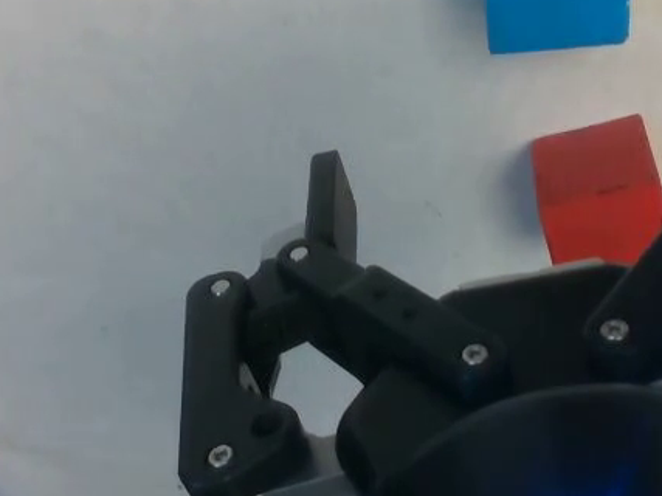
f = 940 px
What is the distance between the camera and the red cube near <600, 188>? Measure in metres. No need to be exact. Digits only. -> 0.37
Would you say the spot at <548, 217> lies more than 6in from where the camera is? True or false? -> true
